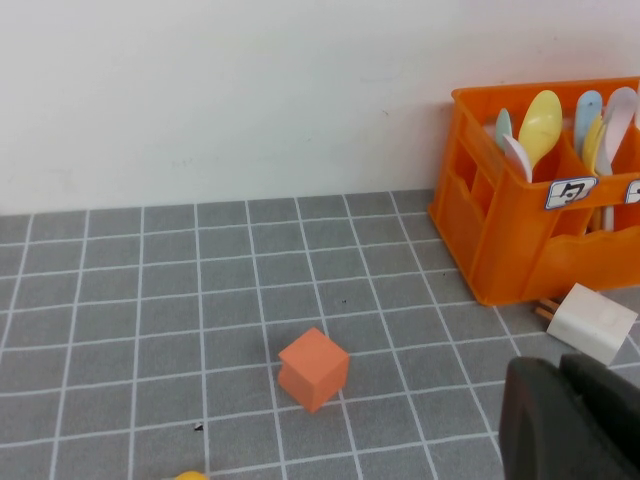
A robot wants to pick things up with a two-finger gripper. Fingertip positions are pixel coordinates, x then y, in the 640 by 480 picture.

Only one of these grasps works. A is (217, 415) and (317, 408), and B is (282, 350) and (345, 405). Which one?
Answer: B

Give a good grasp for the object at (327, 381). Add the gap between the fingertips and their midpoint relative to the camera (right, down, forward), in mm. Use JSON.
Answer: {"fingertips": [[266, 385], [360, 376]], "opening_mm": 70, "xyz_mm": [-2, 99, 449]}

